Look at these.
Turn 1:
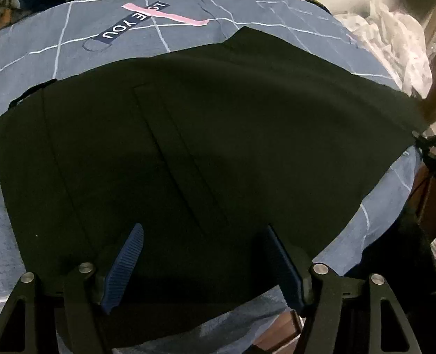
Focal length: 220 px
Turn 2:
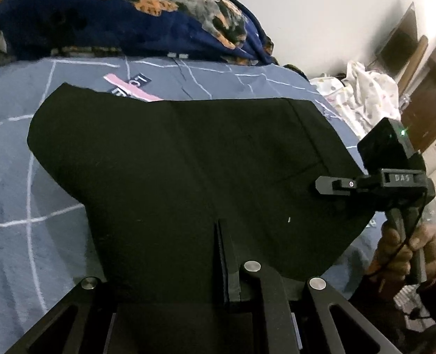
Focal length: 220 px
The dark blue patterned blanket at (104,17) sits 9.2 inches from the camera.
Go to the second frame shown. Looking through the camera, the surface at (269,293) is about 2.6 inches away.
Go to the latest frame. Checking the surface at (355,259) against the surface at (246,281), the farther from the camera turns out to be the surface at (355,259).
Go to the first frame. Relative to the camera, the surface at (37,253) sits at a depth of 3.2 inches.
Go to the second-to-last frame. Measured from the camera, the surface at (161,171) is 4.9 inches away.
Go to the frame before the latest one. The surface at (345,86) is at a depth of 9.4 inches.
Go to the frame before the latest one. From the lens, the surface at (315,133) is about 7.0 inches away.
